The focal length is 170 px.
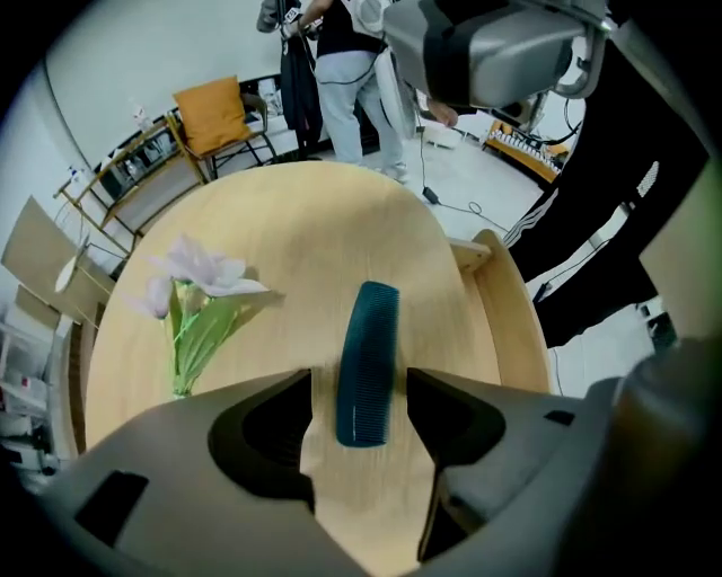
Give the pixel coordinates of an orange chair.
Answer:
(214, 112)

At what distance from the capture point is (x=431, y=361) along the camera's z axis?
114mm

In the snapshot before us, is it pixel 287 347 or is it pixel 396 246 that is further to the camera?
pixel 396 246

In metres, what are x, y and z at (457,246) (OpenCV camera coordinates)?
(0.148, -0.064, 0.239)

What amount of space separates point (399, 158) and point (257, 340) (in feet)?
4.16

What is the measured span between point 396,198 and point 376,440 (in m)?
0.25

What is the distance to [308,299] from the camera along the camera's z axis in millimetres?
135

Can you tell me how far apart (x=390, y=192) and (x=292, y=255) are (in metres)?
0.16

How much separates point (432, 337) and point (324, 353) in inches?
3.21

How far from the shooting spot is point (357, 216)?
185 millimetres

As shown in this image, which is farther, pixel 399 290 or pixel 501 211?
pixel 501 211

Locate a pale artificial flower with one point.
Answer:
(195, 266)

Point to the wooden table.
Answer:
(295, 247)

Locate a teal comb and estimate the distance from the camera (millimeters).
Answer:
[369, 363], 109 millimeters

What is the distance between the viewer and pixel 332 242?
16.5cm

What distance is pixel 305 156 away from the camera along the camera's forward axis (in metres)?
1.10

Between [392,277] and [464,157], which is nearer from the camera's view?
[392,277]

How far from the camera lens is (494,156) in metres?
1.72

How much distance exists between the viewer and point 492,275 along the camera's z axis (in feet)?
0.84

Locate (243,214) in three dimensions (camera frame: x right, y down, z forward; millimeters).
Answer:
(-152, -95, 187)

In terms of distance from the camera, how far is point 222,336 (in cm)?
11.3
